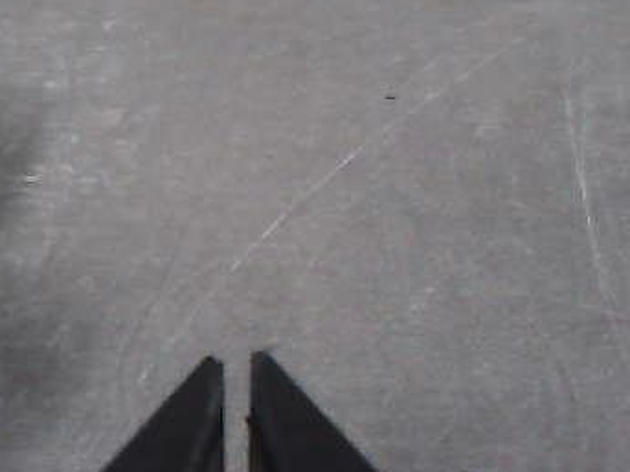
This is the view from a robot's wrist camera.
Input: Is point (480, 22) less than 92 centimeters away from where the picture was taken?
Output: Yes
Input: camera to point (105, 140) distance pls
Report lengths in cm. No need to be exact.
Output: 40
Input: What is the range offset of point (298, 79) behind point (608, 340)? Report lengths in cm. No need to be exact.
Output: 15
